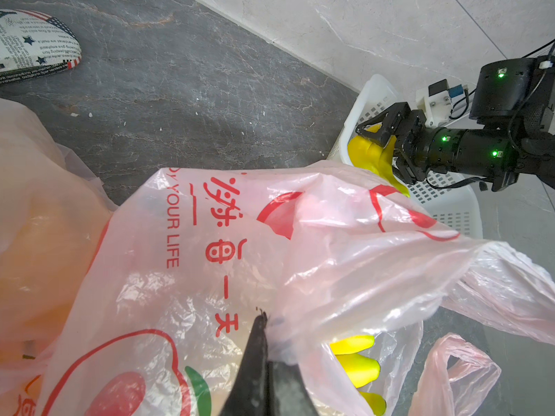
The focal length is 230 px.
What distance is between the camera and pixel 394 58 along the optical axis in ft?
1.82

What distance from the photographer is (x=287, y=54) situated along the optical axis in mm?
479

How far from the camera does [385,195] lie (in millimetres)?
121

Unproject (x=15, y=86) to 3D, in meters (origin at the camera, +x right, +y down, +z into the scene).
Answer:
(-0.268, -0.116, 0.222)

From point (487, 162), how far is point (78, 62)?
487 millimetres

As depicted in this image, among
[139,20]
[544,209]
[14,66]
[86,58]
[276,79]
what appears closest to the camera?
[14,66]

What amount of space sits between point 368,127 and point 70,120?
0.40 m

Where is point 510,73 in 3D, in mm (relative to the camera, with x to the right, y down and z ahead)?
(259, -141, 263)

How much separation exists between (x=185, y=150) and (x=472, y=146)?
36.4 centimetres

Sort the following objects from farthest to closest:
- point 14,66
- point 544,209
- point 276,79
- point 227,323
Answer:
point 544,209 → point 276,79 → point 14,66 → point 227,323

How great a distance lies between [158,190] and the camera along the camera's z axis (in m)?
0.14

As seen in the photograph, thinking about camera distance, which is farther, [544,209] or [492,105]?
[544,209]

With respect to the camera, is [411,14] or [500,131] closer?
[500,131]

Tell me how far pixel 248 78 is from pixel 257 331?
16.21 inches

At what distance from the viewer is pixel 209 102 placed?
0.34m

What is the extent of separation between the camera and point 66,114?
0.790 feet

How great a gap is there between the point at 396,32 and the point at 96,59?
0.56 meters

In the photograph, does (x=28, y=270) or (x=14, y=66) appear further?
(x=14, y=66)

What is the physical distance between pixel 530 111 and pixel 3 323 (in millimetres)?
453

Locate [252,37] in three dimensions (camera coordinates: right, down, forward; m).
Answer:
(-0.048, -0.307, 0.434)

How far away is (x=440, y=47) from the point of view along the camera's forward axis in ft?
1.78

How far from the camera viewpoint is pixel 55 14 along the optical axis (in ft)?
0.85

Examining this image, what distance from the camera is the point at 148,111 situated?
0.951 ft
